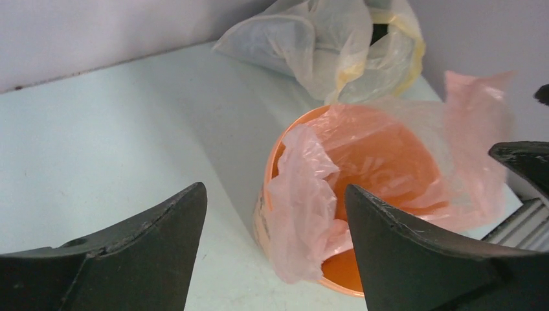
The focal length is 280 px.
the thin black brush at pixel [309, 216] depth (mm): Not visible
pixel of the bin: [382, 162]
